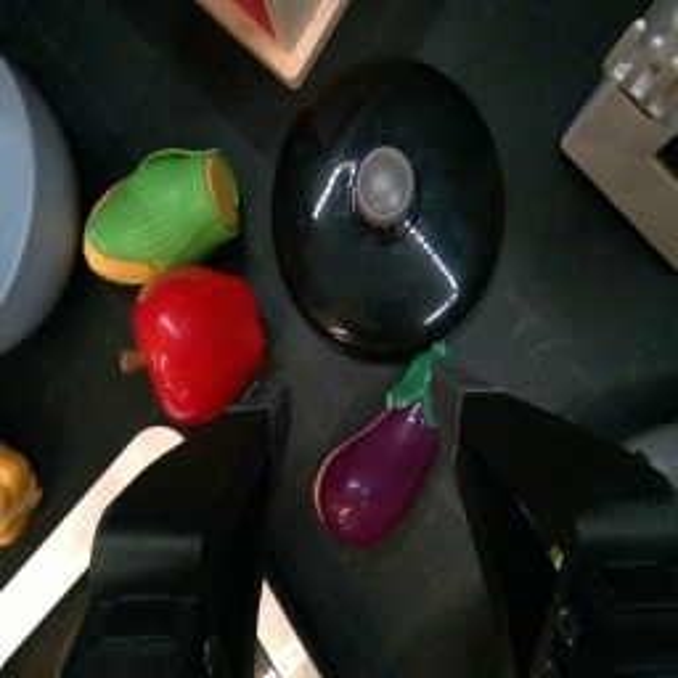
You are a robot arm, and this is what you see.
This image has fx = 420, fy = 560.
Point (586,327) — depth? No need to be exact. -> 0.19 meters.
distance point (512,54) and point (446,287)
No need to be exact. -> 0.10 meters.
How far is point (390,239) from where the picture was taken? No need to be exact. -> 0.20 meters.
